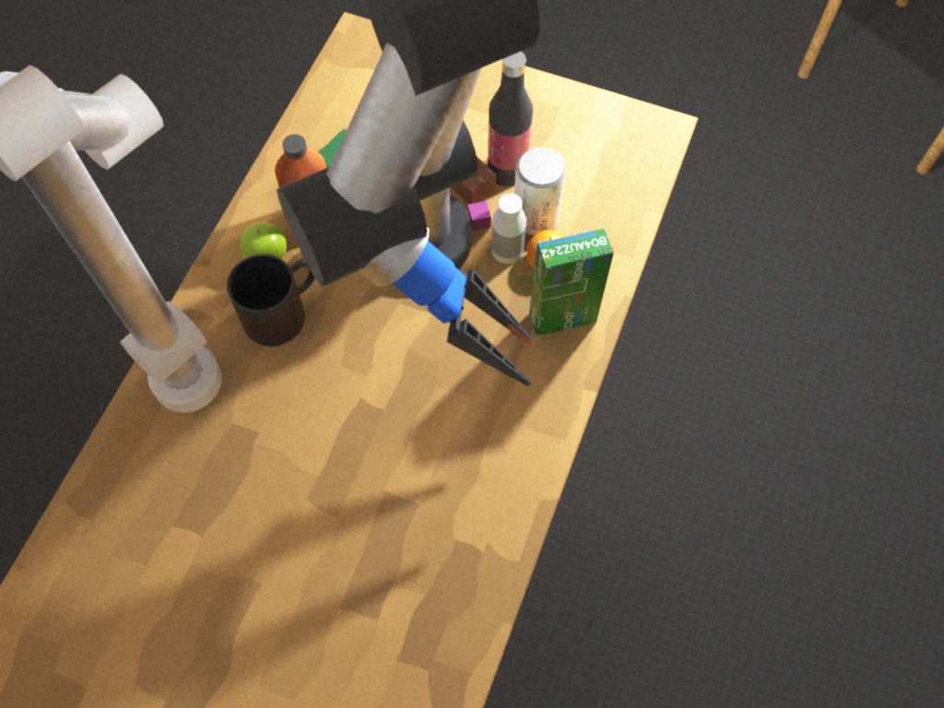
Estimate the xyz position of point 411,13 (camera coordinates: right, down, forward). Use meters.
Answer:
(-0.050, -0.283, 0.823)

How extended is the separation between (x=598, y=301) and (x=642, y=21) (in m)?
1.53

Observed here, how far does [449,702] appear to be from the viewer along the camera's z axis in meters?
1.13

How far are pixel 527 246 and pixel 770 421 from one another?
3.116 ft

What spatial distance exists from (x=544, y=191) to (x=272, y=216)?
398mm

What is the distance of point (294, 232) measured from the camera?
1033 millimetres

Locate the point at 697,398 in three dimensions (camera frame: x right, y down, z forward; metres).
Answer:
(0.478, 0.095, 2.098)

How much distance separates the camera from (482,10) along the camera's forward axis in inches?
33.12

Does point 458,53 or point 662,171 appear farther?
point 662,171

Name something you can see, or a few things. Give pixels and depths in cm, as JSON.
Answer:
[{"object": "box", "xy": [570, 281], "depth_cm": 121.7}, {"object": "bottle", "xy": [509, 121], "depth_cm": 131.2}]

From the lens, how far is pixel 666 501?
6.557ft

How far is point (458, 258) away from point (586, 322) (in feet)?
0.64

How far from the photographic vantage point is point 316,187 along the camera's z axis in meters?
0.97

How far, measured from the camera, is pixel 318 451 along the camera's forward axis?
125.9 centimetres

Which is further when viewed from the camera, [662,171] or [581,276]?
[662,171]

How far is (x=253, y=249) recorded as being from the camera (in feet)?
4.37

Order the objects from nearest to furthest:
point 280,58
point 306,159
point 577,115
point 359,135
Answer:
point 359,135 < point 306,159 < point 577,115 < point 280,58

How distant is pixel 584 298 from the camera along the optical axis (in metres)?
1.27
